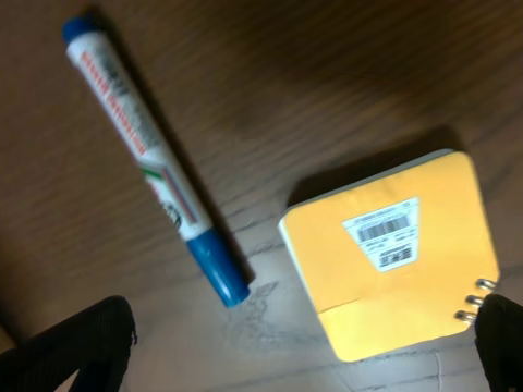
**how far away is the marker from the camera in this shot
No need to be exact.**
14 cm

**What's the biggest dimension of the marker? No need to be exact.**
14 cm

